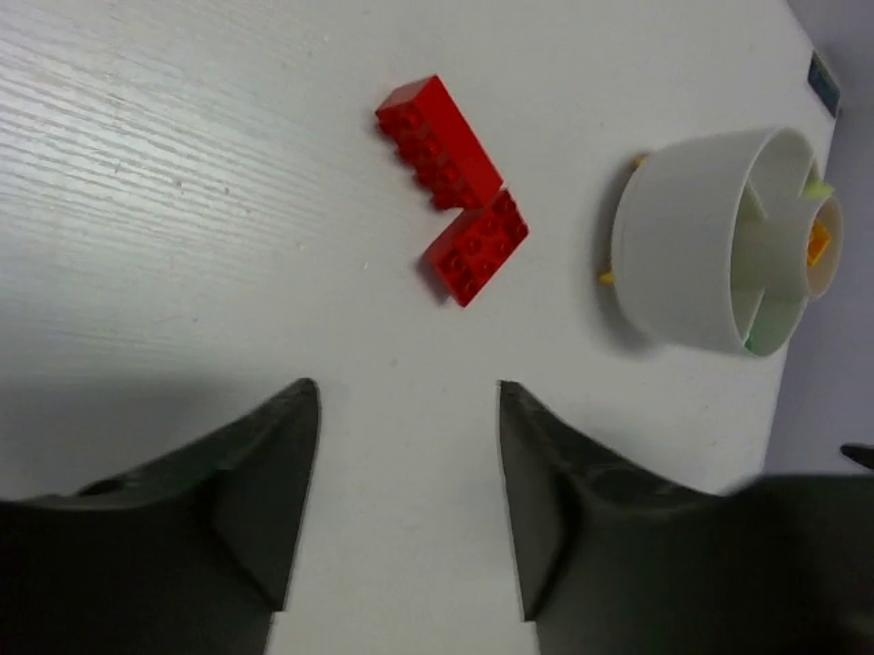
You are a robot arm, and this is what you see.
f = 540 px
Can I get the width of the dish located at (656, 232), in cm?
14.4

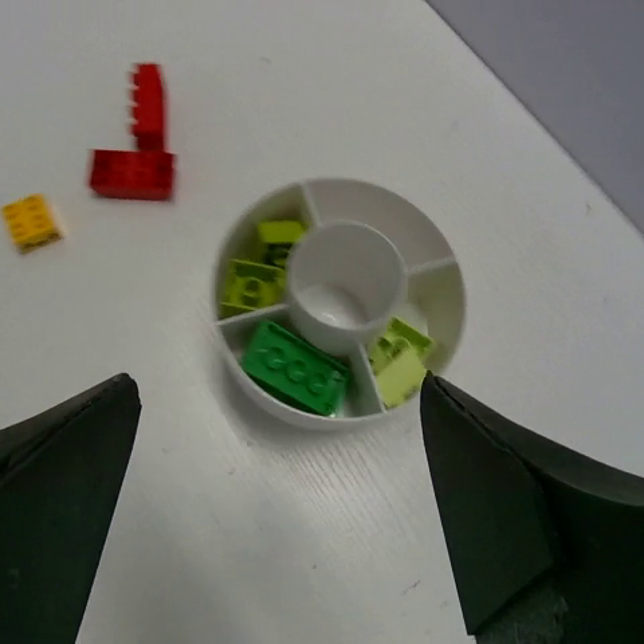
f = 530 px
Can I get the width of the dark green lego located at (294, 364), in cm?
3.7

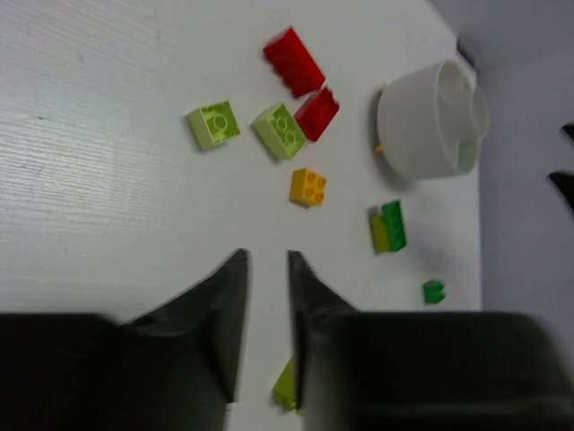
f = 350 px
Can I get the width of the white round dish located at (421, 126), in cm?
15.0

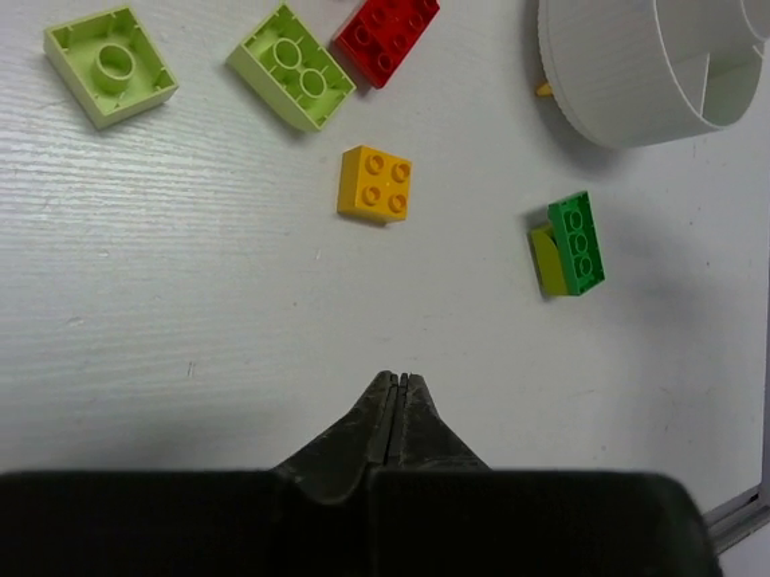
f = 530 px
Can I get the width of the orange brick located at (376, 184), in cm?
3.7

